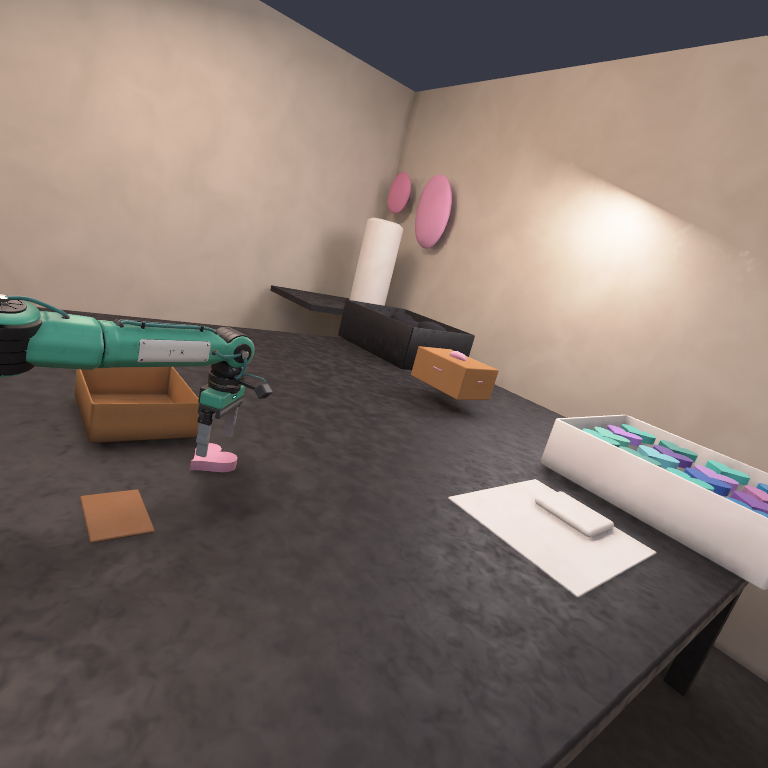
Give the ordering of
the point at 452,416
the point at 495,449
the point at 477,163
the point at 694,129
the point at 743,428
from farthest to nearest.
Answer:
the point at 477,163
the point at 694,129
the point at 743,428
the point at 452,416
the point at 495,449

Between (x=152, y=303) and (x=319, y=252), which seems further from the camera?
(x=319, y=252)

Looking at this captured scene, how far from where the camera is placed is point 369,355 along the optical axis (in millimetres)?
2435

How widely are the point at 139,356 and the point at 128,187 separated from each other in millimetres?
2401

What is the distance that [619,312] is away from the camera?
2313mm

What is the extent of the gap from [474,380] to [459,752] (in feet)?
4.394

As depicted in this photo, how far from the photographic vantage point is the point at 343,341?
8.595 feet

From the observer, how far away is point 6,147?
2274 mm

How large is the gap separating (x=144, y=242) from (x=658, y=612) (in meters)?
3.021

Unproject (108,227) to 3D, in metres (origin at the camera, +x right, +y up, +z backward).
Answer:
(-1.580, 0.897, -2.641)

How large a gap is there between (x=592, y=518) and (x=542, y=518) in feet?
0.438

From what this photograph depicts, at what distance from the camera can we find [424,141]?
3409 millimetres

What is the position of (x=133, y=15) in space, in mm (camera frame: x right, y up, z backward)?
(-1295, 1905, -2381)

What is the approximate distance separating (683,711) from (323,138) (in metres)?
3.576

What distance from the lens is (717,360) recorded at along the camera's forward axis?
1.994 meters

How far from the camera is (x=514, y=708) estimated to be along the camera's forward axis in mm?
601

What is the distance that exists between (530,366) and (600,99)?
4.725 ft

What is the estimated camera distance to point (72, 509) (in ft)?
2.478

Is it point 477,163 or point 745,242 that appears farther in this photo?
point 477,163

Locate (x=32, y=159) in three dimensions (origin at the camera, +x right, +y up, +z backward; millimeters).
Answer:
(-1790, 1143, -2346)

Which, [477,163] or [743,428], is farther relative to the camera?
[477,163]

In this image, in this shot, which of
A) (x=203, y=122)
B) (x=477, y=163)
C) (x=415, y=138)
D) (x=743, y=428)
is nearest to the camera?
(x=743, y=428)

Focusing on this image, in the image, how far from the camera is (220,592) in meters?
0.666
